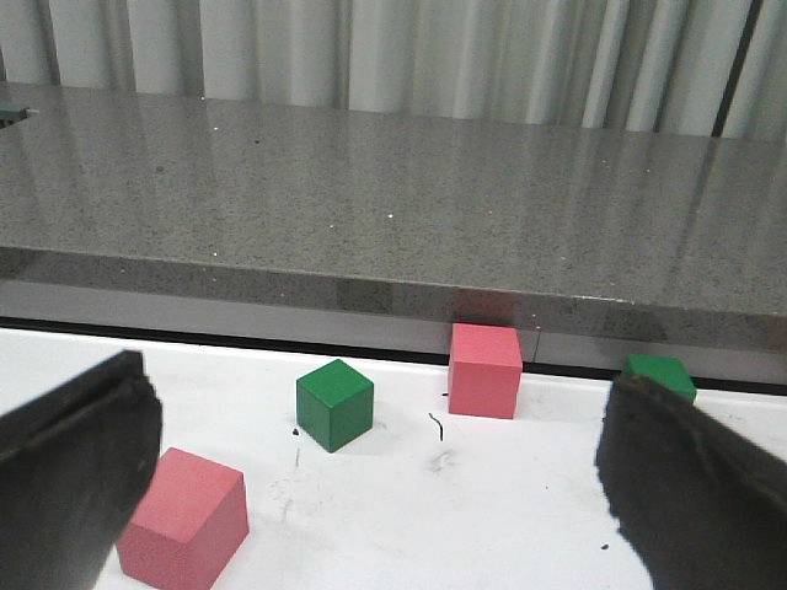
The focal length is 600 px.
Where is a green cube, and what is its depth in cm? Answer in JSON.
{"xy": [335, 403], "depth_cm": 48.2}
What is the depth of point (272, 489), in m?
0.465
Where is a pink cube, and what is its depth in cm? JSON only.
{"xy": [188, 518], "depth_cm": 36.8}
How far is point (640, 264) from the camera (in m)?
0.630
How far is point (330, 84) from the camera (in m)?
1.155
